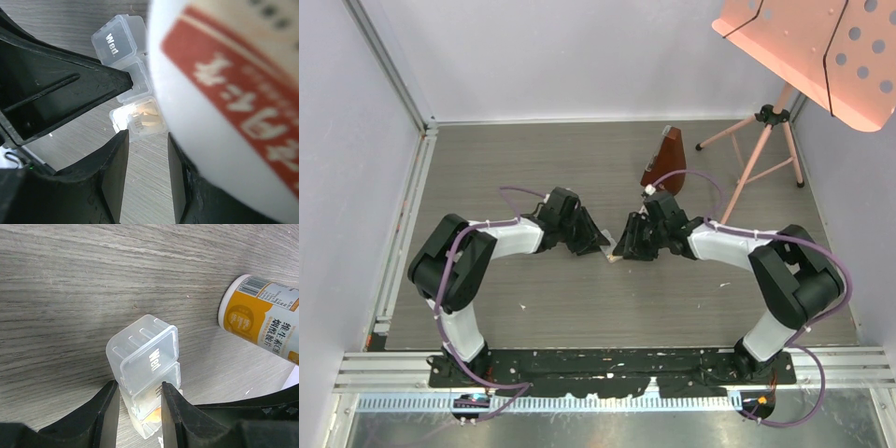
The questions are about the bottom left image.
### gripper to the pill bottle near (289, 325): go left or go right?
Right, as far as I can tell.

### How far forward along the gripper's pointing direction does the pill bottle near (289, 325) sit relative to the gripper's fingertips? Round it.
The pill bottle near (289, 325): 0.03 m.

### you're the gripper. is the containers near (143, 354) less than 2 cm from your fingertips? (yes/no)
no

